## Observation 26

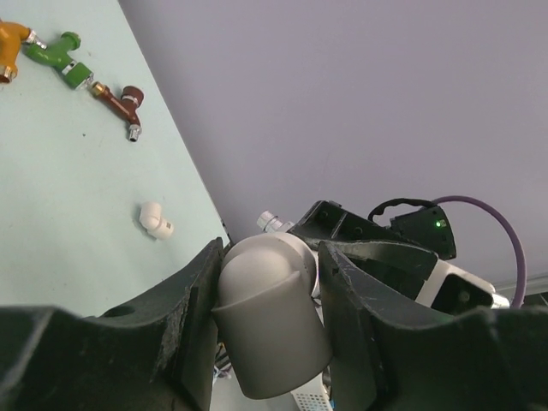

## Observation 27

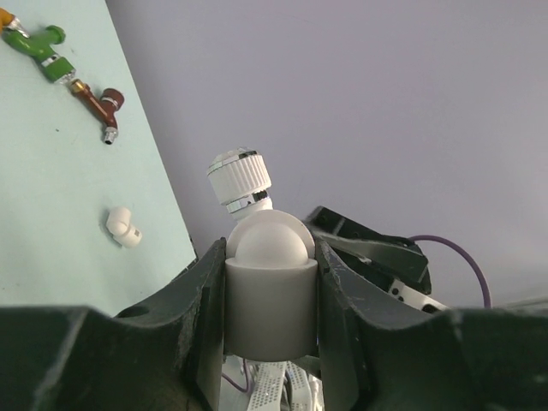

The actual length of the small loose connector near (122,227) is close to 71 mm.
